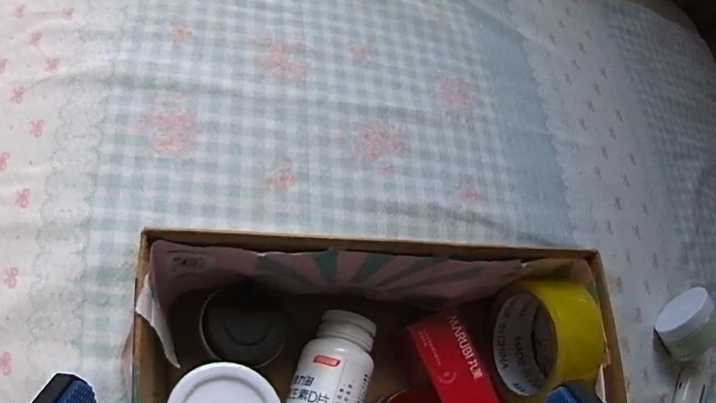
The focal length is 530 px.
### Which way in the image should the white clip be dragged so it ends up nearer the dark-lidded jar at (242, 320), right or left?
left

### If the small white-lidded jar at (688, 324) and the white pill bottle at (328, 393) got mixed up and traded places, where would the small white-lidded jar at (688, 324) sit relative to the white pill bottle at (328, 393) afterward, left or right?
left

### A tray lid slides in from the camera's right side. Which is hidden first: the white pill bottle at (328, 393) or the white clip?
the white clip

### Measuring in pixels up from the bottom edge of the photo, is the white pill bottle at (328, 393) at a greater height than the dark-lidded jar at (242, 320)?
no

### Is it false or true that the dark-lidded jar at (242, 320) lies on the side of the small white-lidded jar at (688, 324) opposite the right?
true

